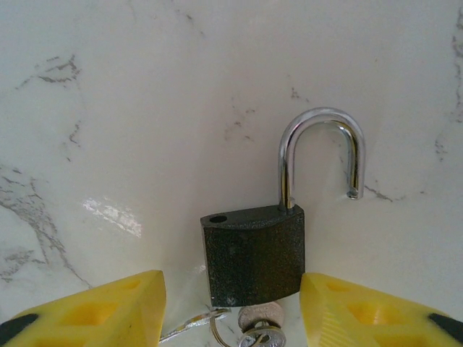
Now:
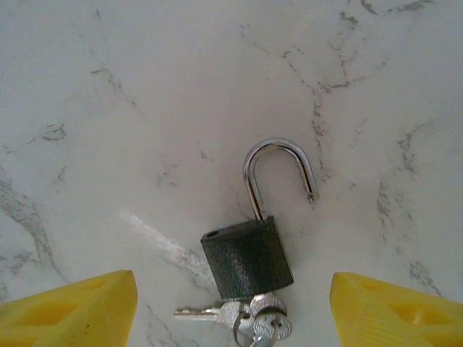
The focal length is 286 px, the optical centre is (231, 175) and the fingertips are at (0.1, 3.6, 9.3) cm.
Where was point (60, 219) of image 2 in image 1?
[75, 200]
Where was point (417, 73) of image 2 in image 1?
out of view
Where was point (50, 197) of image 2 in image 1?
[57, 169]
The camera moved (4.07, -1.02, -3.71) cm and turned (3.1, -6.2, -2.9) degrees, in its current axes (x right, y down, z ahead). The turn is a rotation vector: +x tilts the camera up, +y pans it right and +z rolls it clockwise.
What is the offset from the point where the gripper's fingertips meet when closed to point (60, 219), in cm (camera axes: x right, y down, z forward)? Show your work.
Match in image 1: (75, 200)
Lens distortion: small
Corrected for the turn = (75, 200) rotated by (-3.1, 6.2, 2.9) degrees = (111, 207)
Disparity in x = 111 - 60 = 51 px
Pixels from centre = 111 - 231 = -120 px
Depth = (focal length · move right - pixels from centre · move ahead) / disparity = (286 · 4.07 - (-120) · (-3.71)) / 51 = (1164.02 - 445.2) / 51 = 718.82 / 51 = 14.1 cm
Right of the camera = (x - centre x) · depth / focal length = (60 - 231) · 14.1 / 286 = -8.4 cm
Down from the camera = (y - centre y) · depth / focal length = (219 - 175) · 14.1 / 286 = 2.2 cm
From the fingertips = (right, down, depth) - fingertips = (-8.4, 2.2, 14.1) - (0.1, 3.6, 9.3) = (-8.5, -1.4, 4.8) cm
Between the fingers? no
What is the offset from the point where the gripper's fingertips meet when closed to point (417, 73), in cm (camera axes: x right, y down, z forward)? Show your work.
Match in image 1: out of view, so can't triangulate
Depth ≈ 10.1 cm
Right of the camera ≈ 6.7 cm
Down from the camera ≈ -3.7 cm
From the fingertips = (right, down, depth) - fingertips = (6.7, -3.7, 10.1) - (0.1, 3.6, 9.3) = (6.6, -7.3, 0.8) cm
Between the fingers? no
